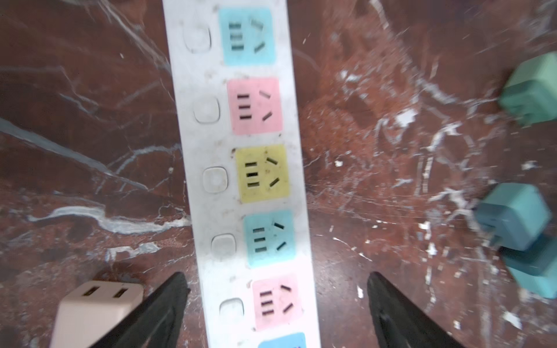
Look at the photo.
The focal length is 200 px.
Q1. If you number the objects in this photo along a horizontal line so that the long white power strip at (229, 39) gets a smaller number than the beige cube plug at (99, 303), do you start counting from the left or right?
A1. right

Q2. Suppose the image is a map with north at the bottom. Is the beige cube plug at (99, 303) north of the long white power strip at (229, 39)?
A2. yes

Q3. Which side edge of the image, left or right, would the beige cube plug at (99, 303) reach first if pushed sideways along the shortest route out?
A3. left

